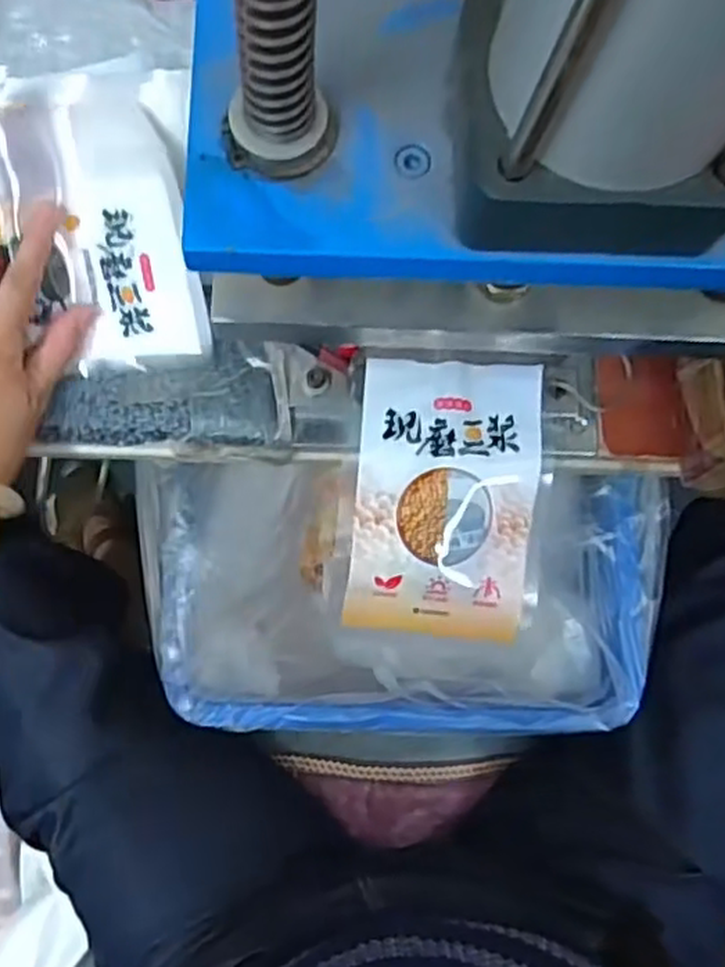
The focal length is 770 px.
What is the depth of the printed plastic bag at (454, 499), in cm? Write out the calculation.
Edges: (458, 361), (434, 634)
Real size ~ 14.6 cm
Size in the image = sqrt((458 - 434)**2 + (634 - 361)**2) = 274 px
Distance from the camera = focal length * real size / size in the image = 770 * 14.6 / 274 = 41.0 cm
